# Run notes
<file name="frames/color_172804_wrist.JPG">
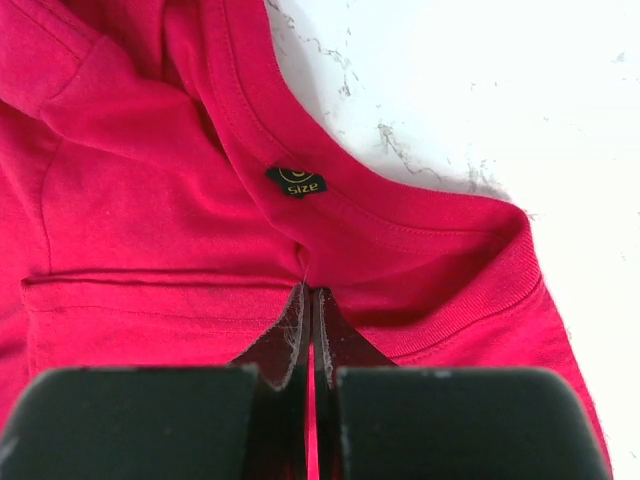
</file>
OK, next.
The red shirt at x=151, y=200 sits one hundred fifty-eight millimetres from the camera.
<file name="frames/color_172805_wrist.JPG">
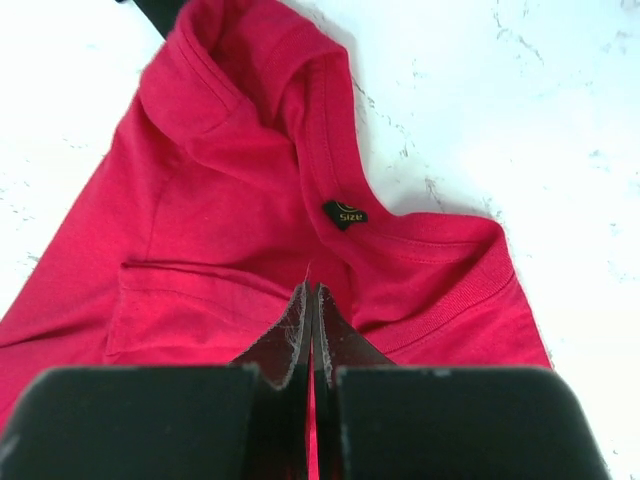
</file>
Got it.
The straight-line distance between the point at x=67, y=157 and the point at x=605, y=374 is three hundred twenty-seven millimetres.
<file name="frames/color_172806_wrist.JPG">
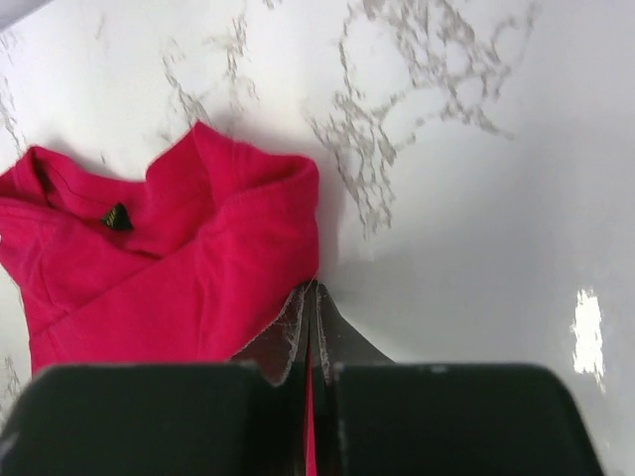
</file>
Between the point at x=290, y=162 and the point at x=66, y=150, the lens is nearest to the point at x=290, y=162.
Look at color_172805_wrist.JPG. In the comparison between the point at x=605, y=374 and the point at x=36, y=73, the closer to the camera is the point at x=605, y=374.
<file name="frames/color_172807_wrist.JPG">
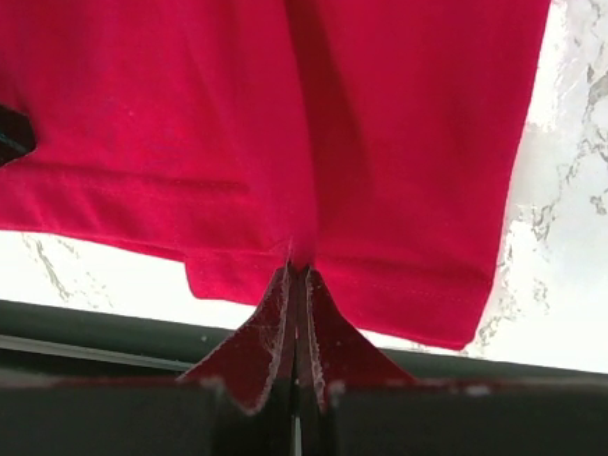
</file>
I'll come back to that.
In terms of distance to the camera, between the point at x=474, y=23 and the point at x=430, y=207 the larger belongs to the point at x=430, y=207.
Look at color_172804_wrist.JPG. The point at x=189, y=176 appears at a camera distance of one hundred forty-eight millimetres.
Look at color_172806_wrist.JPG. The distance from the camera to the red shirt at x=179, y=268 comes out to one hundred seventy-seven millimetres.
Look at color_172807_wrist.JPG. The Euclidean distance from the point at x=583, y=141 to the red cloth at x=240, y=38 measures one hundred one millimetres.
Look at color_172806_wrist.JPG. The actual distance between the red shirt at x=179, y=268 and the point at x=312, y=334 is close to one hundred two millimetres.
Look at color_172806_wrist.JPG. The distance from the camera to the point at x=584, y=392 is one hundred fourteen millimetres.
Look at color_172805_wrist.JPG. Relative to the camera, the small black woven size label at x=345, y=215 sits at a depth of one hundred ninety-three millimetres.
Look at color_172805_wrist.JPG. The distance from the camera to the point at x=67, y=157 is two hundred forty-three millimetres.
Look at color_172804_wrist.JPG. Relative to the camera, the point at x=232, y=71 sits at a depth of one hundred thirty-two millimetres.
